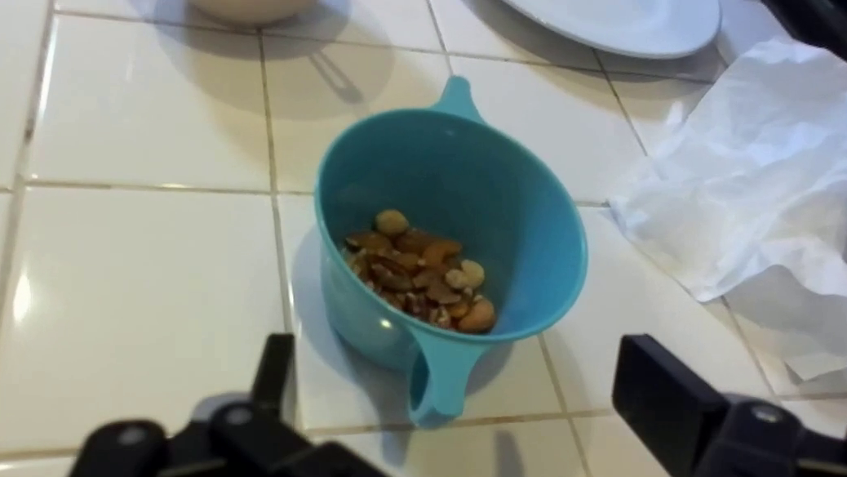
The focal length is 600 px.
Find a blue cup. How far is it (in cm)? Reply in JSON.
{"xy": [534, 228], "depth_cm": 22.8}
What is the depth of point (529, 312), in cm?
21.0
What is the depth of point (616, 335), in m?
0.27
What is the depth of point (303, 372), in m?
0.23
